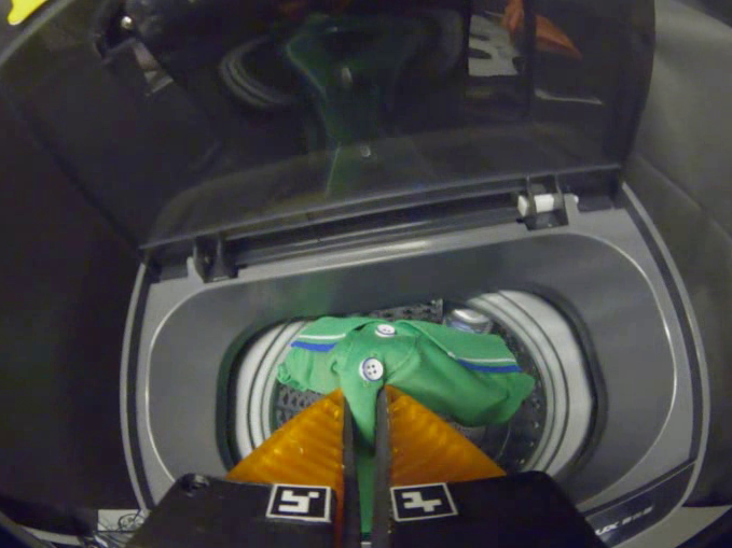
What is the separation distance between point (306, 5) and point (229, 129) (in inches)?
3.30

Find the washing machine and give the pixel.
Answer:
(640, 368)

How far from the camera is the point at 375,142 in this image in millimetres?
167

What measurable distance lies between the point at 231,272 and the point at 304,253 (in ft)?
0.182

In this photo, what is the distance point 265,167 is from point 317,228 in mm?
59

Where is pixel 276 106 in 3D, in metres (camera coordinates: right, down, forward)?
(-0.044, -0.092, 0.144)

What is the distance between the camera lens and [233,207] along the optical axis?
20.2 cm

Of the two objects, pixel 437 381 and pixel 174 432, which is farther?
pixel 174 432

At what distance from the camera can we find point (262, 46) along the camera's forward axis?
0.114 metres

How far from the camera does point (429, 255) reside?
0.207 meters

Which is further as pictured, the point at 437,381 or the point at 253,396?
the point at 253,396

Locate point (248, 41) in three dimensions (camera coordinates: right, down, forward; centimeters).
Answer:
(-5.2, -11.4, 11.0)

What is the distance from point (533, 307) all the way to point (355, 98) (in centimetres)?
20.5

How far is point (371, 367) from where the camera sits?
13.5 cm

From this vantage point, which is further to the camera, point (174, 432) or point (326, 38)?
point (174, 432)

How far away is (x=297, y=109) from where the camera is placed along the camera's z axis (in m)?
0.147

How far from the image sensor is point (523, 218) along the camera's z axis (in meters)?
0.197

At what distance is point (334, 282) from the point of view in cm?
23.0
